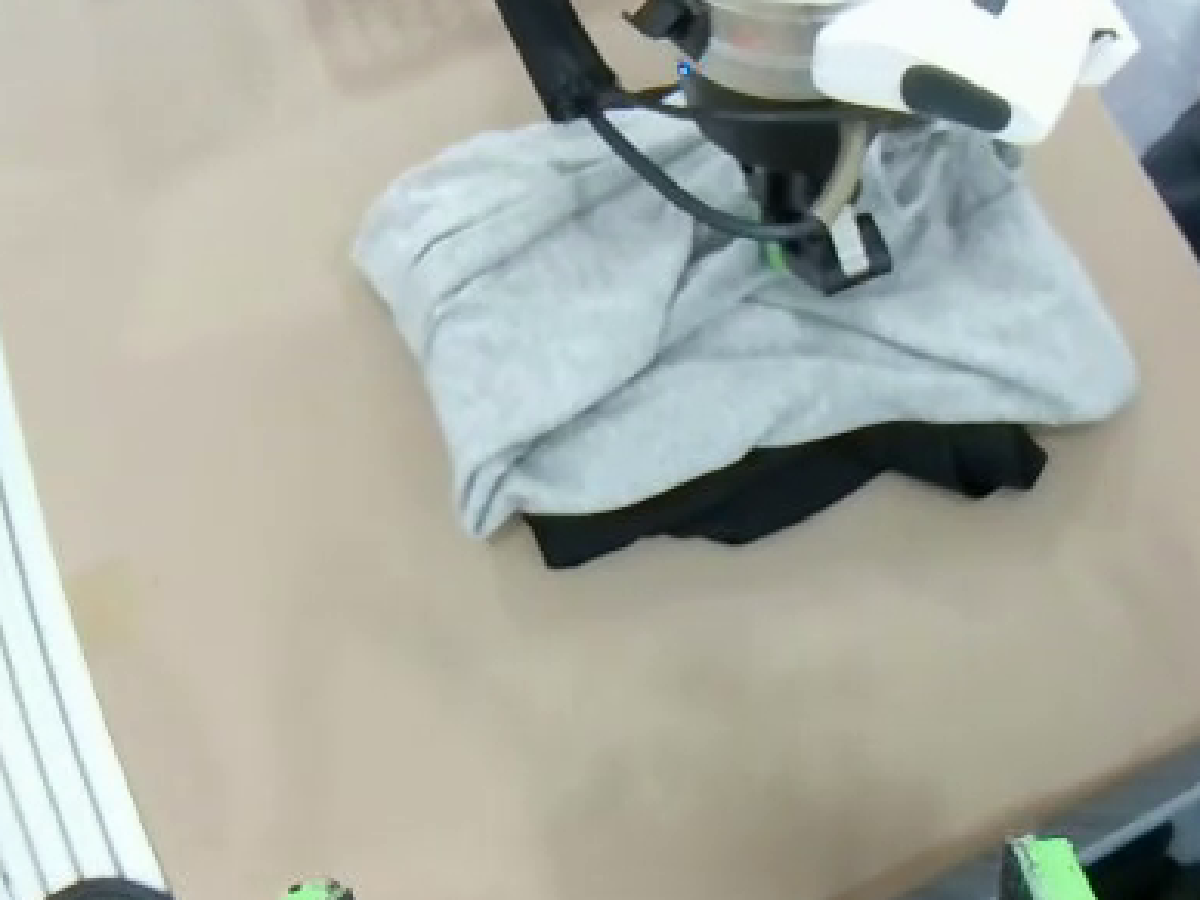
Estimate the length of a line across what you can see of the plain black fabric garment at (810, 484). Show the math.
Physical span ~ 22.5 cm
Endpoints: (537, 538), (1034, 440)
Span in pixels = sqrt((1034 - 537)**2 + (538 - 440)**2) = 507 px
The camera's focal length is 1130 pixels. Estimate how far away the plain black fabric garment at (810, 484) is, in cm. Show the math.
Depth = focal length * physical span / span in pixels = 1130 * 22.5 / 507 = 50.1 cm
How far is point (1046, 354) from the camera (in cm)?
48.0
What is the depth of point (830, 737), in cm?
50.2
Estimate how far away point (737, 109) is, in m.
0.323
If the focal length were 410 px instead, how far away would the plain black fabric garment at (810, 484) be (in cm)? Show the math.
Depth = focal length * physical span / span in pixels = 410 * 22.5 / 507 = 18.2 cm
